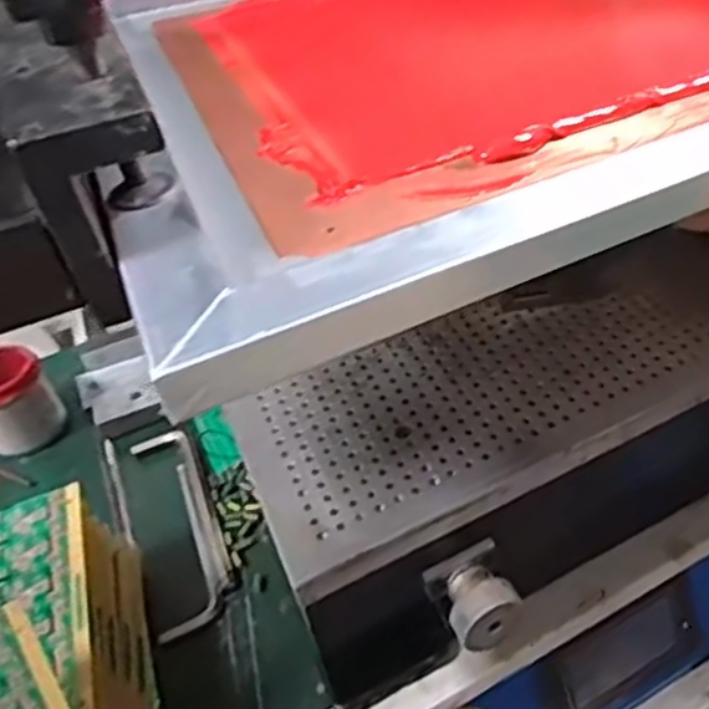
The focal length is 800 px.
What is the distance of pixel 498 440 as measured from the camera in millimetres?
432

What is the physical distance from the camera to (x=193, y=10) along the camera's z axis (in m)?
0.547

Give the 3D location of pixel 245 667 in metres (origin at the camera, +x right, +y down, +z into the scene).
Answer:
(-0.062, 0.203, 0.588)

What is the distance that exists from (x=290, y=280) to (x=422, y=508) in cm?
18.3

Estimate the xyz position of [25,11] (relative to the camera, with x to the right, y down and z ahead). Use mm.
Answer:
(-98, -109, 273)

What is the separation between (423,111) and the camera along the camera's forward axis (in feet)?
1.293

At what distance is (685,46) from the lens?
41.6 centimetres

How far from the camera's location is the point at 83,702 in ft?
1.588

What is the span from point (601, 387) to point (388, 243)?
0.720ft

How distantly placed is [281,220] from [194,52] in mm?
214

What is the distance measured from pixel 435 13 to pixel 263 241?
0.241 meters

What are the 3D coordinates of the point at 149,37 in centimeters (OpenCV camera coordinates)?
(-11.9, -19.8, 52.2)

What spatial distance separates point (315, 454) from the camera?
1.490ft

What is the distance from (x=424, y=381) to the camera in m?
0.477

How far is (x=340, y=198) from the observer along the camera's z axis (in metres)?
0.337

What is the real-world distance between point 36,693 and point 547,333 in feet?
1.052

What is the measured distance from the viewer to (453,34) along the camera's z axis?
453 millimetres

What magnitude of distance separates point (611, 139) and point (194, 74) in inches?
9.74
